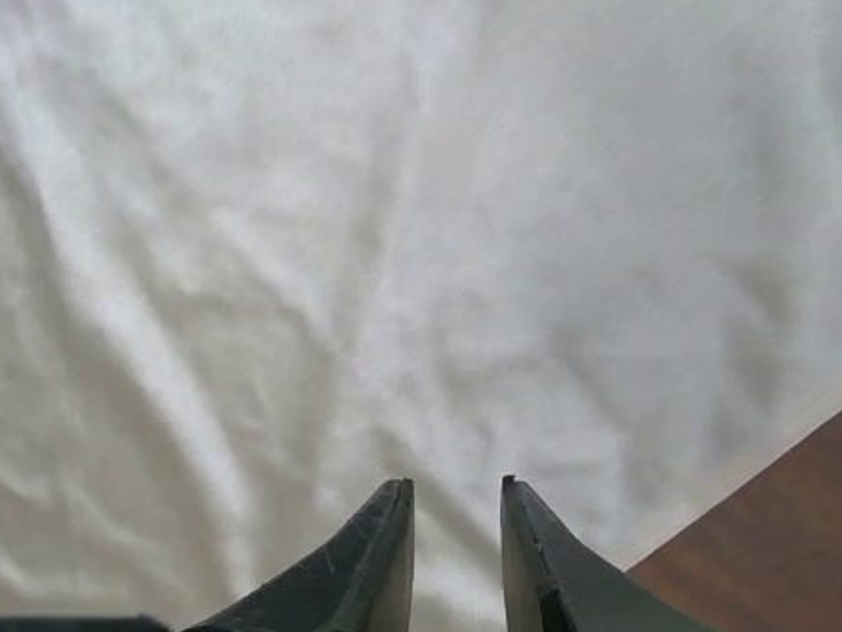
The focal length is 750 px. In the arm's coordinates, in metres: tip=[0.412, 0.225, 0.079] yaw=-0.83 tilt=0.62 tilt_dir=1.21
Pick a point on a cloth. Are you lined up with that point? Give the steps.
Cloth: at (231, 230)
Spot straight below the gripper: (529, 397)
Offset right in the picture ≈ -0.091 m
Offset up in the picture ≈ 0.043 m
Picture right, in the arm's axes = (cos(yaw), sin(yaw)) = (cos(-0.83), sin(-0.83)) = (0.675, -0.738)
Picture up, in the arm's axes = (-sin(yaw), cos(yaw)) = (0.738, 0.675)
Move = offset right × picture right + offset up × picture up = -0.091 × (0.675, -0.738) + 0.043 × (0.738, 0.675) = (-0.030, 0.096) m
Goal = tip + move = (0.412, 0.225) + (-0.030, 0.096) = (0.382, 0.321) m
Length of the move = √((-0.030)² + 0.096²) = 0.101 m
Lined up (within 0.02 m)? 0.101 ≥ 0.02, so no
